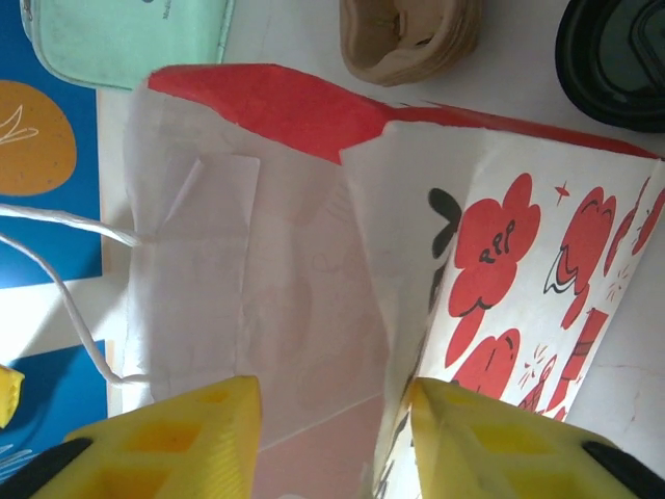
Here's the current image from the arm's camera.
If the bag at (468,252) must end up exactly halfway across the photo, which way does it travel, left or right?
left

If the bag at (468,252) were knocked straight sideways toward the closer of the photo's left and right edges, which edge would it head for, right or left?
right

